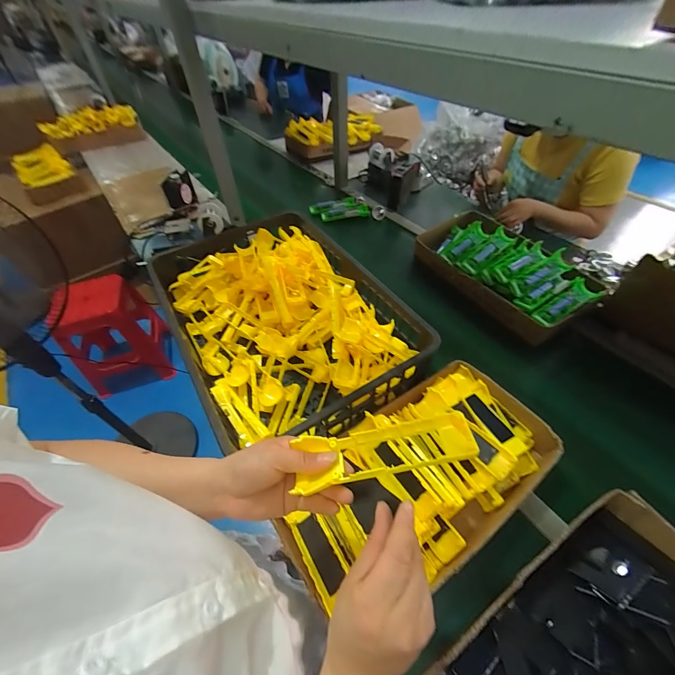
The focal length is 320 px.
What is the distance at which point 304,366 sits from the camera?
69.7cm

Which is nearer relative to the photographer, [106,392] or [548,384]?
[548,384]

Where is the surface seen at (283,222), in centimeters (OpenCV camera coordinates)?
(-15.2, -32.4, 91.1)

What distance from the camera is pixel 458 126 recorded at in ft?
4.879

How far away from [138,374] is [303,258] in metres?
1.341

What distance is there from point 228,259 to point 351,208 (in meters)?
0.527

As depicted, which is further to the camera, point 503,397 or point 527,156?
point 527,156

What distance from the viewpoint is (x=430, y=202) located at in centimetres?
127.1

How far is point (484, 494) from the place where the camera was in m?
0.517

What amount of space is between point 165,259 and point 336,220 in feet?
1.908

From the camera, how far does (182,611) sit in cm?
20.9

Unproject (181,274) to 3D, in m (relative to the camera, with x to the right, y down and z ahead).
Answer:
(-0.403, -0.164, 0.835)

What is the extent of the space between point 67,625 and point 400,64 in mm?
800

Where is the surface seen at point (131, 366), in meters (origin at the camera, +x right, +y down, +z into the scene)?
(-1.060, 0.147, 1.657)

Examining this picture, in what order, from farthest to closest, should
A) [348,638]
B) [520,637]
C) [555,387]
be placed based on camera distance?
[555,387] → [520,637] → [348,638]

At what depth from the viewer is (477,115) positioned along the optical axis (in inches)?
57.78

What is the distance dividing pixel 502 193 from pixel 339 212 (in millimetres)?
897

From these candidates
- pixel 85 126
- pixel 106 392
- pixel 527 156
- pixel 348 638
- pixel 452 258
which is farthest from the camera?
pixel 85 126

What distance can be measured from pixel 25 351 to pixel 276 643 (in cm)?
104.5

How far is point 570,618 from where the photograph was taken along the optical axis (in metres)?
0.413

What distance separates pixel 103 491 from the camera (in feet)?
0.775

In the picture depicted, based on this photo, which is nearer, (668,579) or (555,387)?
(668,579)

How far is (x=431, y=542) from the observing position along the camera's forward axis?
0.453 metres
